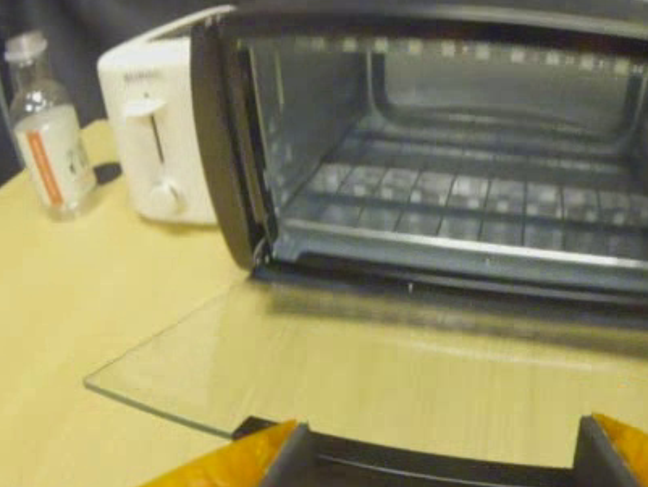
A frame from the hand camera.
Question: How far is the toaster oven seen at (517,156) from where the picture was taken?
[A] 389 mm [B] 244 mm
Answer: [A] 389 mm

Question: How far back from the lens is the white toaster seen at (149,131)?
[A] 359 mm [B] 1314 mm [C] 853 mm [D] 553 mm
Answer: [A] 359 mm

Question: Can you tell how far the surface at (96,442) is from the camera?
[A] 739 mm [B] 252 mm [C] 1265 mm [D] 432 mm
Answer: [B] 252 mm

